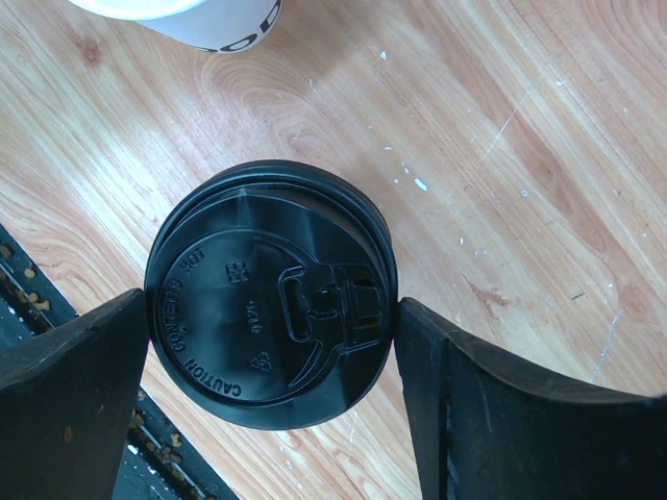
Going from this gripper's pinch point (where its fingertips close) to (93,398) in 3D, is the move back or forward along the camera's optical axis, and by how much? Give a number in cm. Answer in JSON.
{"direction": "back", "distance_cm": 4.8}

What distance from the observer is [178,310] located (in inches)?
5.36

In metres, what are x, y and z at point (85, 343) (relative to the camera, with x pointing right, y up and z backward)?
(-0.056, -0.021, -0.096)

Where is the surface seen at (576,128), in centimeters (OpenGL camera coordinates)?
(12.4, 6.2, -24.1)

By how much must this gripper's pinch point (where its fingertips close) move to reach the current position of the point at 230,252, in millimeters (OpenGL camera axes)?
(-10, 16, 15)

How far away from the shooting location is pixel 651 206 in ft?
0.812

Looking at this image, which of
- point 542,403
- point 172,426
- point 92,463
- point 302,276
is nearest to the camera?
point 542,403

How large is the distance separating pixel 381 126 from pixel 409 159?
0.023m

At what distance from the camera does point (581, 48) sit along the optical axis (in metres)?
0.233

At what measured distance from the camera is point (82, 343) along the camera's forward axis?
0.310ft

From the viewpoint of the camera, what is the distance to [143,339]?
133 millimetres

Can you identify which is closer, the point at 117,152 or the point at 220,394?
the point at 220,394

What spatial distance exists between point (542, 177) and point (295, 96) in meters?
0.138

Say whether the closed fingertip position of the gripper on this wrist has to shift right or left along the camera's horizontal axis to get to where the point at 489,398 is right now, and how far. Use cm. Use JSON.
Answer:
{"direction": "right", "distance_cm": 4.7}

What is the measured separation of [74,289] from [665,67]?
34.4cm

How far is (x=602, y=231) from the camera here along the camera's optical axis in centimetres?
25.1

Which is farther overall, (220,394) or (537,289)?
(537,289)

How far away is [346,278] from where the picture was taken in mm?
132

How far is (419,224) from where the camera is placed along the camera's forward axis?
0.252 meters

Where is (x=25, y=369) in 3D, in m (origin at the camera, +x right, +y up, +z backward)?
(-0.057, -0.022, -0.077)

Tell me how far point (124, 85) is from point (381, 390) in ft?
0.757

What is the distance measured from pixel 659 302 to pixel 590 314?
0.114 feet

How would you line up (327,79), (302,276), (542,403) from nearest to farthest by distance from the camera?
(542,403) → (302,276) → (327,79)

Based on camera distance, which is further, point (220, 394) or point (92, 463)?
point (220, 394)

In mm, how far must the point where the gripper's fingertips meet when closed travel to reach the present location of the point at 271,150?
122

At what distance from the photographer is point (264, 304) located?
135mm

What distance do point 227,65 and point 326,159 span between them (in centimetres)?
7.4
